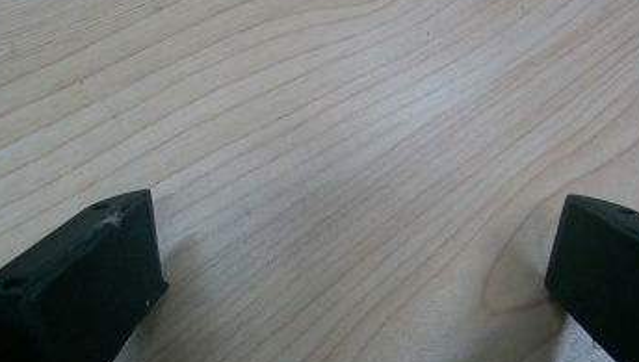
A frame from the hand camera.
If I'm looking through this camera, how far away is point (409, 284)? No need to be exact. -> approx. 5in
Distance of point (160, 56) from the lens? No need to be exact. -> approx. 6in
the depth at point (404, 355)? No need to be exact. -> approx. 4in
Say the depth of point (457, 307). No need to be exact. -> approx. 4in
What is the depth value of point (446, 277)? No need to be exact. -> approx. 5in
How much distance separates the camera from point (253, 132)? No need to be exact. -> approx. 5in
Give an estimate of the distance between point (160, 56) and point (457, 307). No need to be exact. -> approx. 5in
